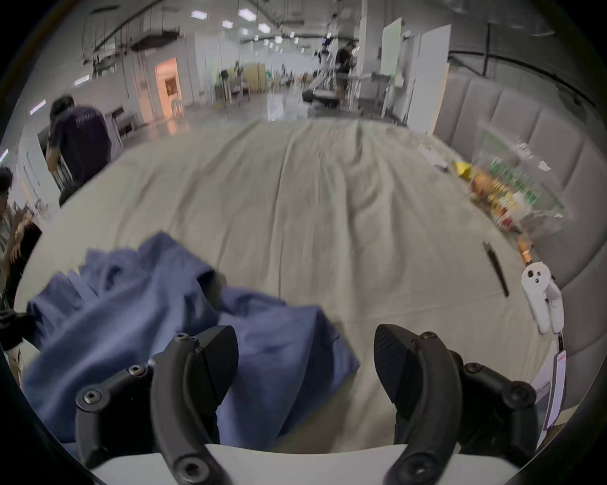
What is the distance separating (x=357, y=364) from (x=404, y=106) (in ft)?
12.08

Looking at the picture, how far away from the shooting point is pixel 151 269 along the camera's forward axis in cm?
18.6

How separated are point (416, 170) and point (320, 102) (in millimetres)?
3466

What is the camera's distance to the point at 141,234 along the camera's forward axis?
0.24 m

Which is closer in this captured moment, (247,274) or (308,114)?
(247,274)

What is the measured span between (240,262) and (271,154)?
299mm

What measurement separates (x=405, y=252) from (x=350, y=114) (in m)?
3.43

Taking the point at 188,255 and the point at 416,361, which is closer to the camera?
the point at 416,361

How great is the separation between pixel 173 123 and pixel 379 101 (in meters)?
5.14

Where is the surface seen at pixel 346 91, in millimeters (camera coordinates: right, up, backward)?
(907, 3260, -3088)

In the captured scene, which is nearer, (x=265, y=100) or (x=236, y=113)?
(x=236, y=113)

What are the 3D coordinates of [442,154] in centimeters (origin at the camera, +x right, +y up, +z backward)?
(45.7, 29.4, -46.1)

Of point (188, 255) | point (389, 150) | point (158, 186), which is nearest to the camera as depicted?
point (188, 255)

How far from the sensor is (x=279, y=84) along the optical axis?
4.55m

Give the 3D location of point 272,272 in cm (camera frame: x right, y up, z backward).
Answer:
(-3.4, -3.4, -20.2)

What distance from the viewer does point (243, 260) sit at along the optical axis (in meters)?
0.21

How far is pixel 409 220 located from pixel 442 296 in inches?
5.04

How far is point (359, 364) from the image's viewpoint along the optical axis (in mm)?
139

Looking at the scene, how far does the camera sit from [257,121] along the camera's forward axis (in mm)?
644

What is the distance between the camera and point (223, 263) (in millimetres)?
209

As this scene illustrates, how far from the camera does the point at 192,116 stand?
138.79 inches

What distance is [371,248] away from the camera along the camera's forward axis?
0.731ft

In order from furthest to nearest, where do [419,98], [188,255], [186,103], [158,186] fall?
[186,103] → [419,98] → [158,186] → [188,255]
